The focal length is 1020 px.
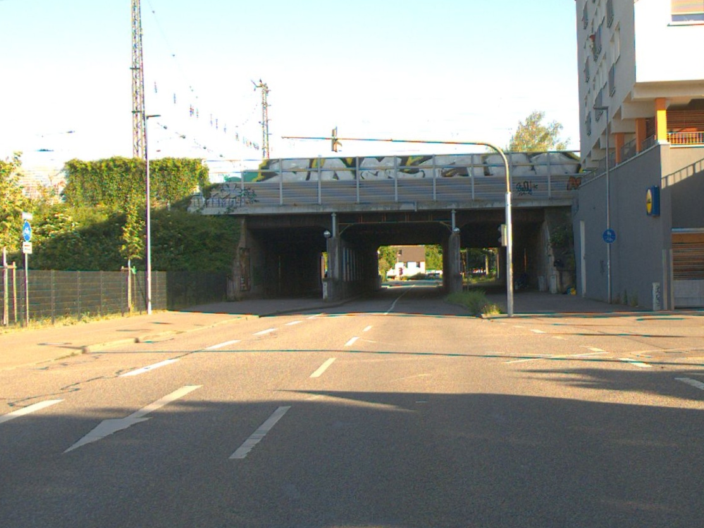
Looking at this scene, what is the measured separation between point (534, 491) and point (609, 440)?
2.16 metres

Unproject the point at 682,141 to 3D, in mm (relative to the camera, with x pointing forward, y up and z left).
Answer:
(36080, 4234, -11959)

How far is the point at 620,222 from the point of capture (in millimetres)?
42337

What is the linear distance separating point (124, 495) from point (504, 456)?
118 inches

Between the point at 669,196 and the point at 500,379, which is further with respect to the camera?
the point at 669,196

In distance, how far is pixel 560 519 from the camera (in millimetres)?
6319

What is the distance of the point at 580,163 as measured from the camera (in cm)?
6117

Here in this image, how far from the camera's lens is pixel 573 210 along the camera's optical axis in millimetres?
63082

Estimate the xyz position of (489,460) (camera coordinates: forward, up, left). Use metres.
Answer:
(8.21, -1.51, -1.11)

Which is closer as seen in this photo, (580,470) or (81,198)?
(580,470)

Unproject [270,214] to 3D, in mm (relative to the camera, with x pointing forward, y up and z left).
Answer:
(67249, 3061, 5288)

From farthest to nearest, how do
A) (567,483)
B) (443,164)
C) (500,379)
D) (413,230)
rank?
(413,230)
(443,164)
(500,379)
(567,483)

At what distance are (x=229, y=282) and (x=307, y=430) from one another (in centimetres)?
5266

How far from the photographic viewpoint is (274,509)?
6.83 m

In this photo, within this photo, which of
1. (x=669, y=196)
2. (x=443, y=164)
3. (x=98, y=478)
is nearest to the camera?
(x=98, y=478)

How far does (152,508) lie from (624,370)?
933 cm

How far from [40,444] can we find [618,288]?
3620 centimetres

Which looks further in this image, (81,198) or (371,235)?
(371,235)

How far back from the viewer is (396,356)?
18132 mm

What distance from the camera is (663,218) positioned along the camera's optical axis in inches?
1374

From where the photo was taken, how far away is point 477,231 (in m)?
77.0

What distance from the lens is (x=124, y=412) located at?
477 inches

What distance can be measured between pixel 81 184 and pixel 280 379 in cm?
5665
